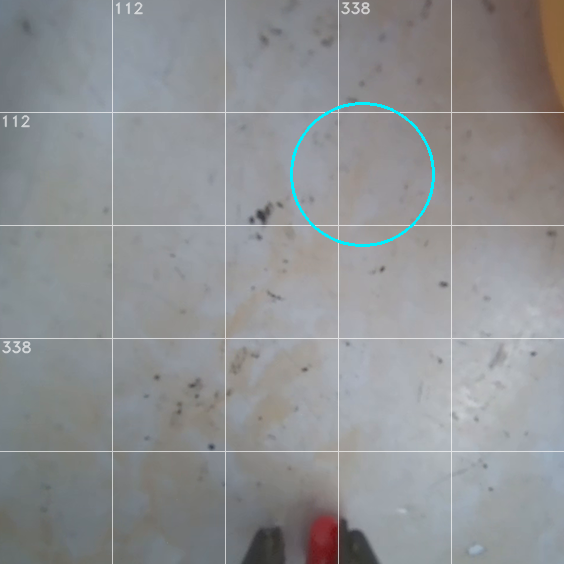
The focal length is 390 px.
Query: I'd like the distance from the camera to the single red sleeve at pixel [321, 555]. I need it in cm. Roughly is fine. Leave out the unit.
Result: 9
